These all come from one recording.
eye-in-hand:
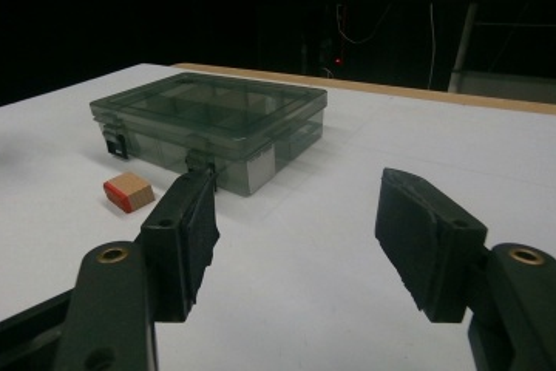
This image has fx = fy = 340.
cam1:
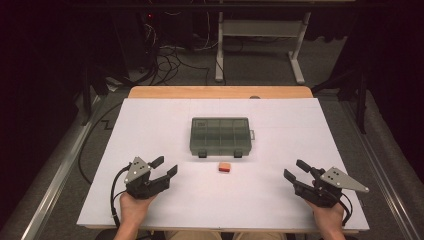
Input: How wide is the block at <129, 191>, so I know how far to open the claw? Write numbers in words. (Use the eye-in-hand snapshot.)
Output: one inch
